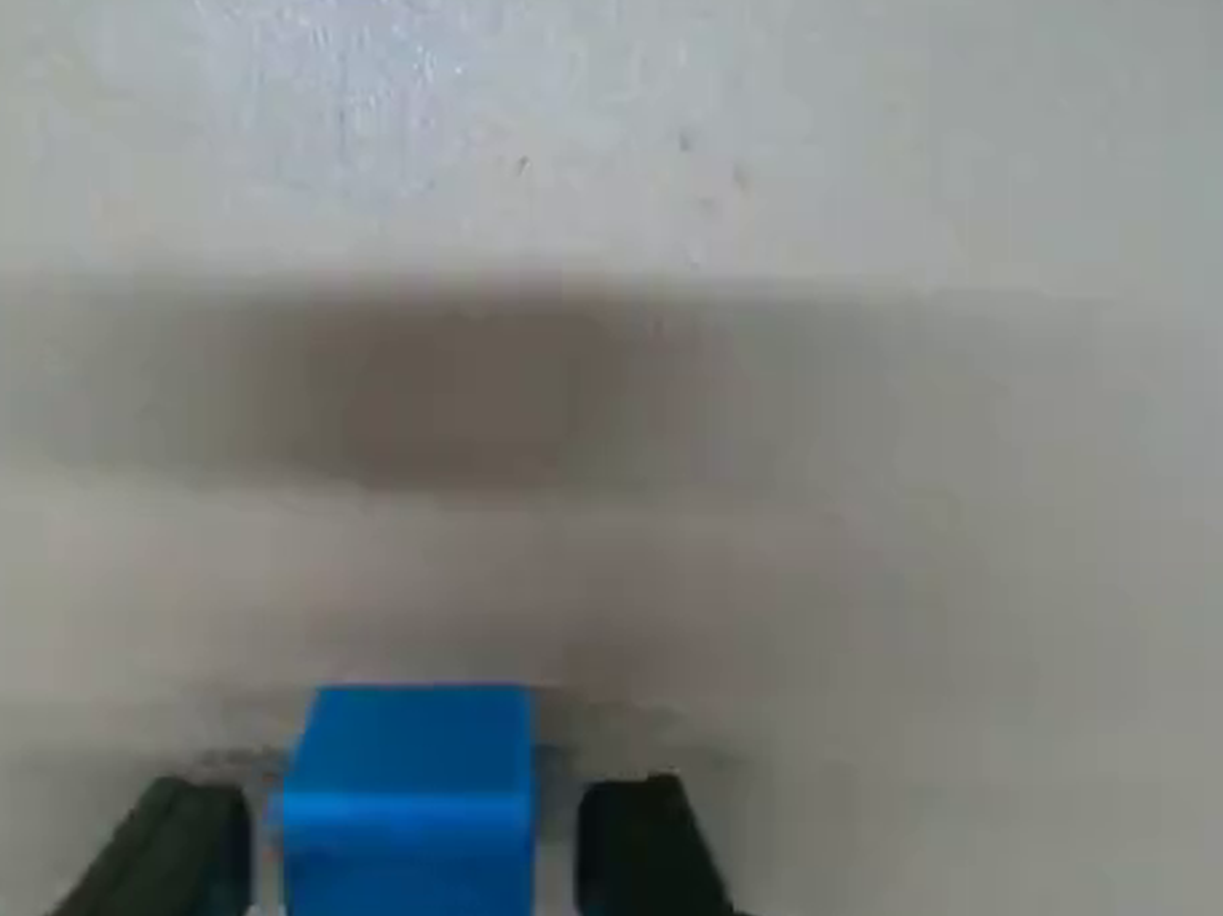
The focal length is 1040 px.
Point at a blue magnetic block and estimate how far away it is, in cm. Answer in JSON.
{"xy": [410, 847], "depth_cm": 14.0}
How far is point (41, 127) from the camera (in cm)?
14.8
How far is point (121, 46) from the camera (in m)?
0.145
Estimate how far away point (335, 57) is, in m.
0.145
